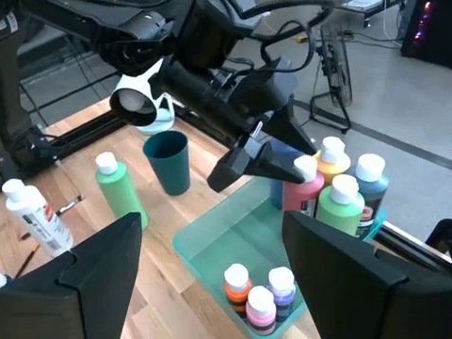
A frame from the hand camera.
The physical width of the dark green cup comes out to 6.8 cm.
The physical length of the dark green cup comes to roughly 11.8 cm.
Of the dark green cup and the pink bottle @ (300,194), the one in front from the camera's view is the pink bottle.
